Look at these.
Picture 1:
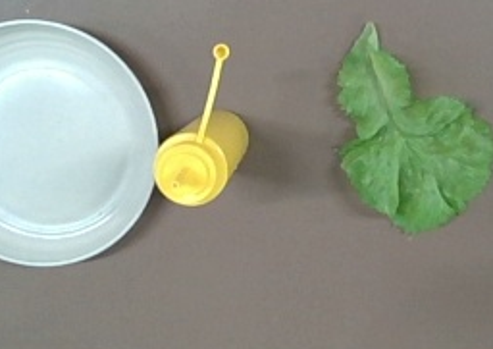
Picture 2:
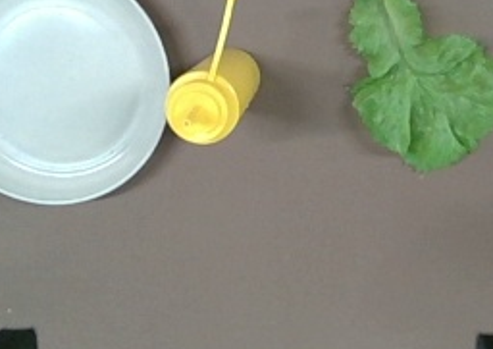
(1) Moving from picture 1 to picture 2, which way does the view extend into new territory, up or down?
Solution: Down
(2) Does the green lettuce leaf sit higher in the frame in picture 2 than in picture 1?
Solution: Yes
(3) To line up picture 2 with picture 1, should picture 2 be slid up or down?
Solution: Down
